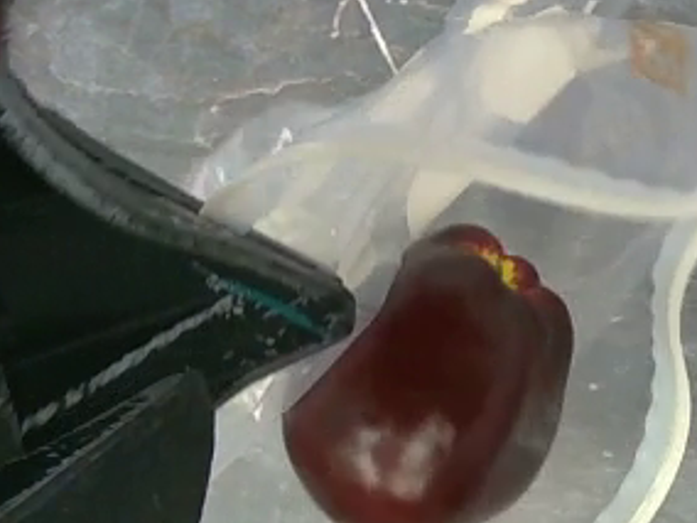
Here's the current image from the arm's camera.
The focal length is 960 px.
In this photo, of the spot at <526, 222> and the spot at <366, 298>, the one closer to the camera is the spot at <366, 298>.
The z-distance from the camera to the spot at <55, 266> is 16.6 cm.
The spot at <128, 207> and the spot at <153, 151> are 31.9 cm apart.
The distance between the camera and the spot at <128, 207> comes out to 16.3 cm.
From the camera, the spot at <153, 151> is more distant than the spot at <57, 158> by 32.4 cm.
The range from the camera to the spot at <442, 236> is 24.9 cm.
